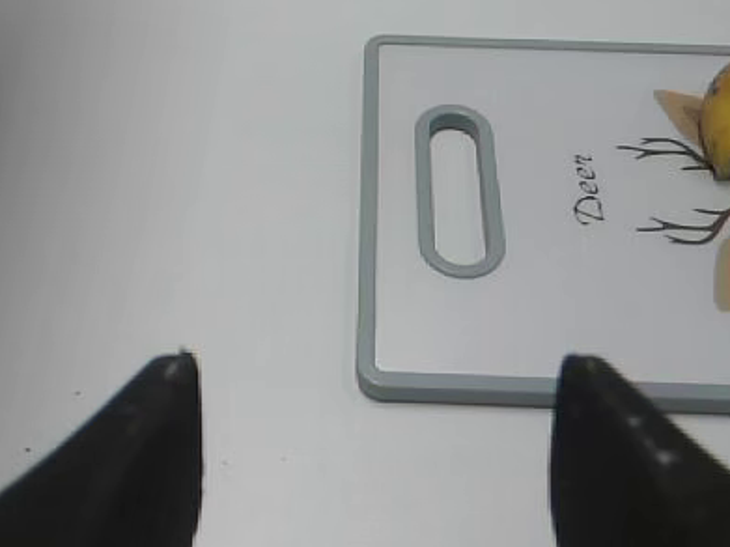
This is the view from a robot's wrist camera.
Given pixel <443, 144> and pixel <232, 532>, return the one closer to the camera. Pixel <232, 532>.
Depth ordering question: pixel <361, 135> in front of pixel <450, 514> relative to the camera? No.
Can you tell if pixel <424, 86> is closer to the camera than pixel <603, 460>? No.
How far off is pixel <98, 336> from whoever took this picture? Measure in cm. 40.5 centimetres.
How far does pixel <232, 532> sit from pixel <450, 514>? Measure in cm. 8.3 centimetres.
